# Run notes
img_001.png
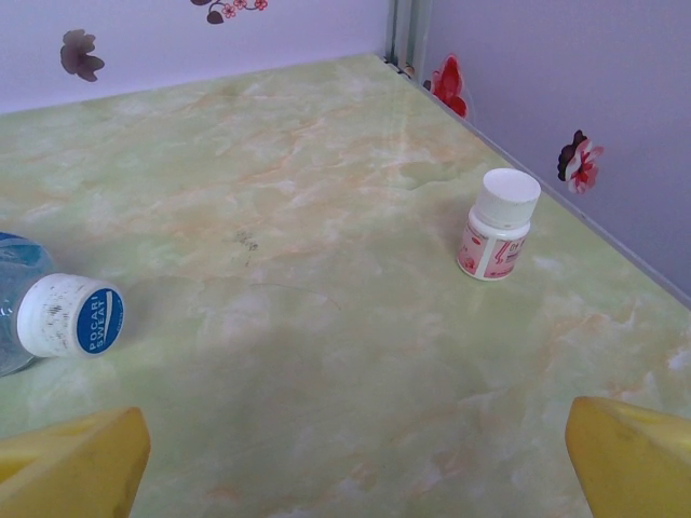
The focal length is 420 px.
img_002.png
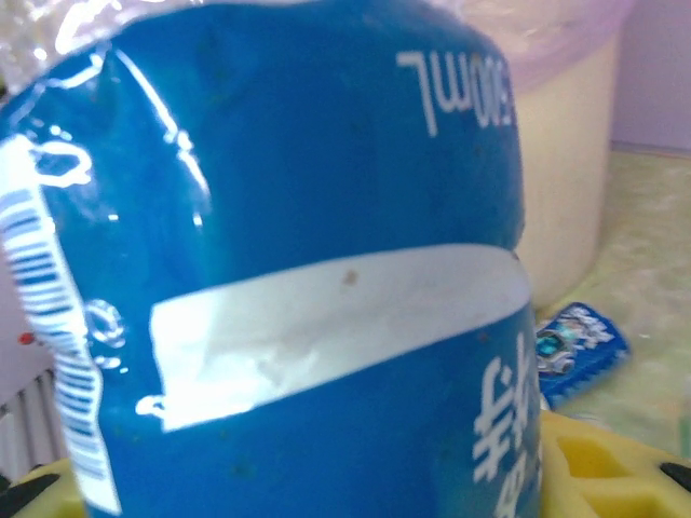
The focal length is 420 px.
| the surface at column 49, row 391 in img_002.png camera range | 61.6cm. |
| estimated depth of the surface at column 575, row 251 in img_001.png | 23.0cm. |
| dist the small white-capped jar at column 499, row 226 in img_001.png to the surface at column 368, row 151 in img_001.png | 13.5cm. |
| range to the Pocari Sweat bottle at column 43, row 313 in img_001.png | 14.4cm. |
